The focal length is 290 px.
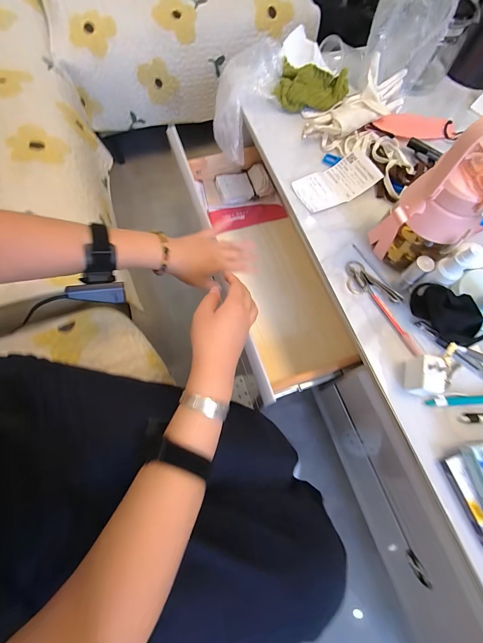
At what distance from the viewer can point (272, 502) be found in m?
0.361

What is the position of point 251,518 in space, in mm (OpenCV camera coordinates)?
(13, 224, 339)

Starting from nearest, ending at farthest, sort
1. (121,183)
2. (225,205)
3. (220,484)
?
(220,484)
(225,205)
(121,183)

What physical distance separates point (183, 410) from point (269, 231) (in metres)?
0.575

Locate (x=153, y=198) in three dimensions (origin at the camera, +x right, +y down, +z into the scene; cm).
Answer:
(-35.9, -50.4, 119.5)

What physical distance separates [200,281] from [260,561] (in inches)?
13.80

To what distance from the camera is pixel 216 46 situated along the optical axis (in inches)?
36.00

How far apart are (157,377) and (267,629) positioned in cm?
37.9

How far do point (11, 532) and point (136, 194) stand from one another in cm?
117.4

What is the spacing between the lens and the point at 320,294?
689 mm

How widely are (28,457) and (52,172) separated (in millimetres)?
636

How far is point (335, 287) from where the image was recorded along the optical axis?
45.8 cm

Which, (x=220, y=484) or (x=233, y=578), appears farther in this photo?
(x=220, y=484)

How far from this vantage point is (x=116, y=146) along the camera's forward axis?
44.84 inches

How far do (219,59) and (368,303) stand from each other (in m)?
1.002

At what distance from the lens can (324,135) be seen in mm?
555

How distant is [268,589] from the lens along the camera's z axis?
0.311 m

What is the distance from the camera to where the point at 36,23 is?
2.840 feet

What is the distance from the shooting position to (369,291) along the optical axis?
0.450 m

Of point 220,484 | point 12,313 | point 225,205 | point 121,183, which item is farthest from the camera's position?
point 121,183

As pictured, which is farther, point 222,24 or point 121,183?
point 121,183

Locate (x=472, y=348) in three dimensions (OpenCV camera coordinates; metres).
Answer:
(0.341, 0.038, 0.428)

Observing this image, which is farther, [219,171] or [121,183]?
[121,183]
